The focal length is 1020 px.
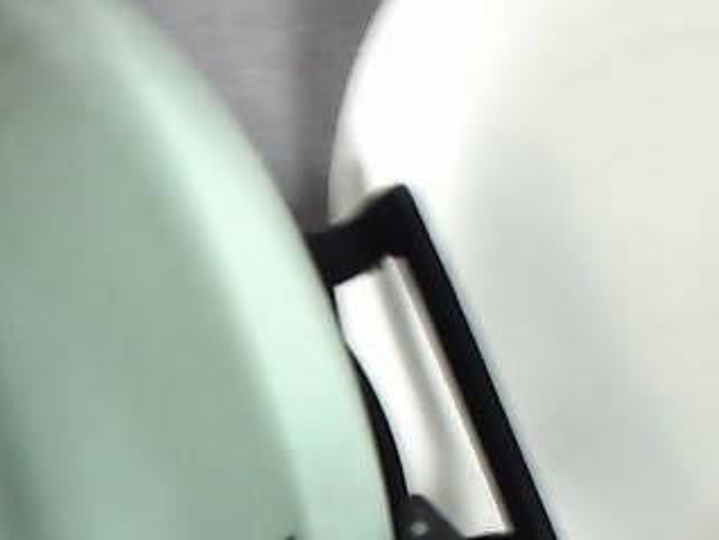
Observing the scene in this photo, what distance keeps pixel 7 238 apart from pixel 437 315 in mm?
110

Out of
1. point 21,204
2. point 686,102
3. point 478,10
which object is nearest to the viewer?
point 21,204

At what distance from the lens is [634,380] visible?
254mm

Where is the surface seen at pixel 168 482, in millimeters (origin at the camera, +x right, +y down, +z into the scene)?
(-30, 34, 162)

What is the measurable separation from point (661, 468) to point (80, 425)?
0.471 ft

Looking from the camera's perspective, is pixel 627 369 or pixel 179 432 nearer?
pixel 179 432

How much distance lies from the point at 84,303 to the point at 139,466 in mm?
28

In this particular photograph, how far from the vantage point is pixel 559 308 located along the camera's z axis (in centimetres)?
26.7

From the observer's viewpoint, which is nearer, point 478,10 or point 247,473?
point 247,473

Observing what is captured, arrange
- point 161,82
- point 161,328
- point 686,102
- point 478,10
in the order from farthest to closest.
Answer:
point 478,10
point 686,102
point 161,328
point 161,82

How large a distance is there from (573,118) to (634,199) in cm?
2.5

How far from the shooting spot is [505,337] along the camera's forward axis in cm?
28.1

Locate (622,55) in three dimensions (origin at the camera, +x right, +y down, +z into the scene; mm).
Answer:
(60, -49, 236)

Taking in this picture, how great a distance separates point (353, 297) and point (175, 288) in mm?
161

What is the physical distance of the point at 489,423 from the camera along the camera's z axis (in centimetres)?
24.9

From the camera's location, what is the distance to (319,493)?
100mm

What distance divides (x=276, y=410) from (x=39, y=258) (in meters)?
0.090

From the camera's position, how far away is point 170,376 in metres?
0.154

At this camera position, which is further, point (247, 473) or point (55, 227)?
point (55, 227)

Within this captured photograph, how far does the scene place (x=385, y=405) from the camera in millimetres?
300

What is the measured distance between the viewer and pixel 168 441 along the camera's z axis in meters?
0.159

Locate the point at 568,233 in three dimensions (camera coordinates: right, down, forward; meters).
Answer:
(0.053, -0.009, 0.261)

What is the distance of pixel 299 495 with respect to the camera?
100 mm
